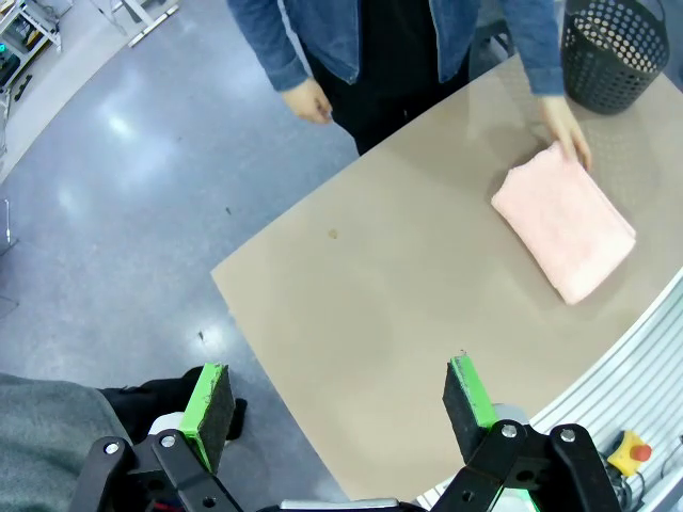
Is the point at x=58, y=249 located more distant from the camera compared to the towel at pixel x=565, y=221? yes
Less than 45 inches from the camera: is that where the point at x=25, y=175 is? no
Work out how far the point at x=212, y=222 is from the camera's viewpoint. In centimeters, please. 182.8 centimeters
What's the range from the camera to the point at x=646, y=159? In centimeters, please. 63.1 centimeters
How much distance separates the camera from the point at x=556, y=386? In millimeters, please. 591 millimeters
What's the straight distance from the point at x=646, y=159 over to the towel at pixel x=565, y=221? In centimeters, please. 31.4 centimeters
